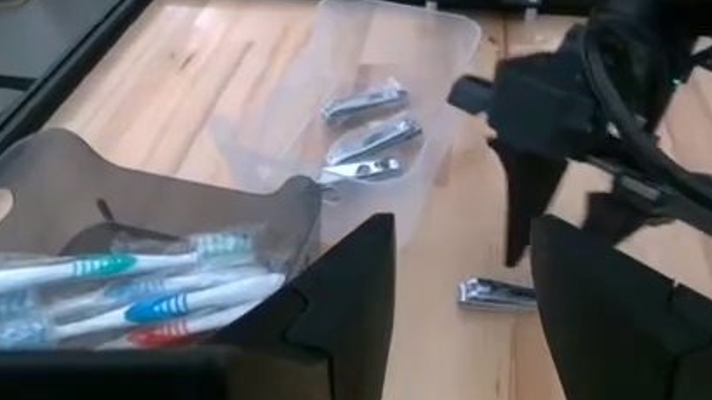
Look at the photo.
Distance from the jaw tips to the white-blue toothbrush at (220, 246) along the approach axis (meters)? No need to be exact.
~0.21 meters
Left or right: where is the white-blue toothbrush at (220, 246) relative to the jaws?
Left
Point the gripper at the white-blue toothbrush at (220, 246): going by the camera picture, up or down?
Down
